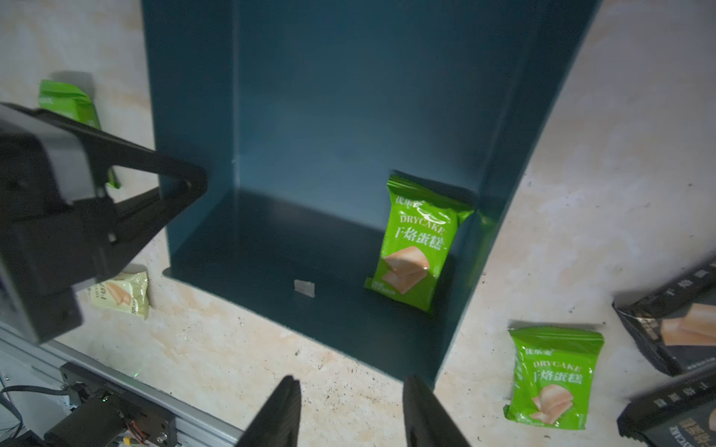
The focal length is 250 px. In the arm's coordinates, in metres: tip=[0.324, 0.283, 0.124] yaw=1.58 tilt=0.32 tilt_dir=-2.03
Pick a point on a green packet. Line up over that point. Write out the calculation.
Green packet: pixel (558, 352)
Going straight down, the gripper lands at: (397, 271)
Offset right in the image ≈ 0.109 m
Offset up in the image ≈ -0.046 m
Image right, in the arm's axes = (cos(yaw), sin(yaw)) = (cos(1.58), sin(1.58)) = (-0.009, 1.000)
Image up, in the arm's axes = (-sin(yaw), cos(yaw)) = (-1.000, -0.009)
Move = offset right · image right + offset up · image up = 0.109 · (-0.009, 1.000) + (-0.046) · (-1.000, -0.009) = (0.045, 0.109) m
New position = tip + move = (0.324, 0.283) + (0.045, 0.109) = (0.369, 0.392) m
Length of the move = √(0.045² + 0.109²) = 0.118 m
Already lined up (within 0.02 m)? 0.118 ≥ 0.02, so no
